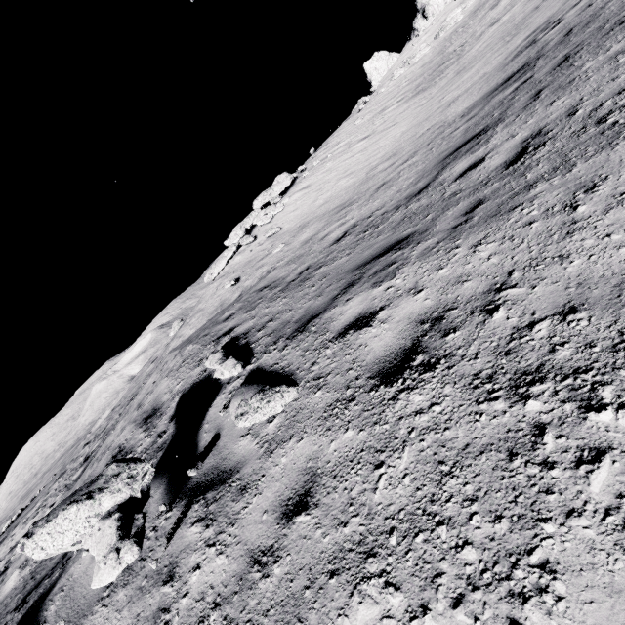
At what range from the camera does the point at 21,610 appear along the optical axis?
3.83 metres

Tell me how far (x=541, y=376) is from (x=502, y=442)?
0.50m

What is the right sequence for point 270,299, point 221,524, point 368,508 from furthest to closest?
1. point 270,299
2. point 221,524
3. point 368,508

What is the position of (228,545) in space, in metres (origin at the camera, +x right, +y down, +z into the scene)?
(-0.65, 1.80, 2.41)

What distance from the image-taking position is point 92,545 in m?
2.85

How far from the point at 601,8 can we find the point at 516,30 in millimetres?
7308

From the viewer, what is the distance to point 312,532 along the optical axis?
6.73 ft

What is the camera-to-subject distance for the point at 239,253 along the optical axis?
1548 cm

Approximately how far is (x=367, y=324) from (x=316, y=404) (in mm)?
1099

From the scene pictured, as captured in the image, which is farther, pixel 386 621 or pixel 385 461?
pixel 385 461

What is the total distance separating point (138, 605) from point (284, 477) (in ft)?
5.03

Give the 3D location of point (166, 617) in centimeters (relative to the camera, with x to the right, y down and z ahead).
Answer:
(-105, 220, 225)

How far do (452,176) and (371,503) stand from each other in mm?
6053

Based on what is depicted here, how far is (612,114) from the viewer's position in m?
3.79

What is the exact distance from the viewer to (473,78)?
12.5 metres

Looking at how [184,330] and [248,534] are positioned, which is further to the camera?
[184,330]

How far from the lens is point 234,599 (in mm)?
2033

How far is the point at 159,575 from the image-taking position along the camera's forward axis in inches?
103

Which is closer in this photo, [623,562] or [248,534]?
[623,562]

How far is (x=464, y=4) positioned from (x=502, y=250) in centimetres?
3178

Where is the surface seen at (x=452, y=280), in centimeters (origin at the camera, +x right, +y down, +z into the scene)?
(143, -32, 318)

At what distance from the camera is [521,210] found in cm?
331

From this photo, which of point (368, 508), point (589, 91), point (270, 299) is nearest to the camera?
point (368, 508)
